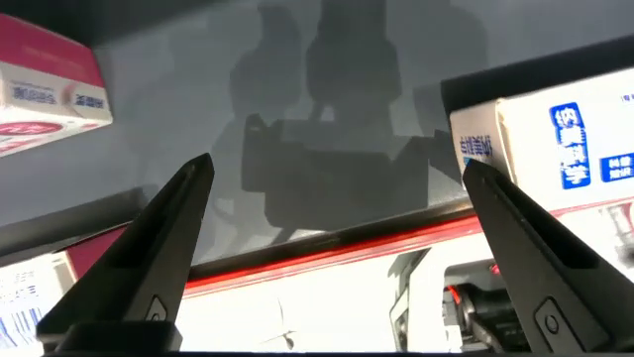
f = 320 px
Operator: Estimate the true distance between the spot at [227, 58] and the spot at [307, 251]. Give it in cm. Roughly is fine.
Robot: ~12 cm
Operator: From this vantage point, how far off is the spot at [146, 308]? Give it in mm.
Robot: ~78 mm
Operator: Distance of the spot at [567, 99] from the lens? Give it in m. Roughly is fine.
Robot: ~0.10 m
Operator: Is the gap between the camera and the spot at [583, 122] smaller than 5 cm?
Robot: No
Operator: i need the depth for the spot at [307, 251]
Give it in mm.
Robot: ~183 mm
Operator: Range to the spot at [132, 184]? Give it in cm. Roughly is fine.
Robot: ~20 cm
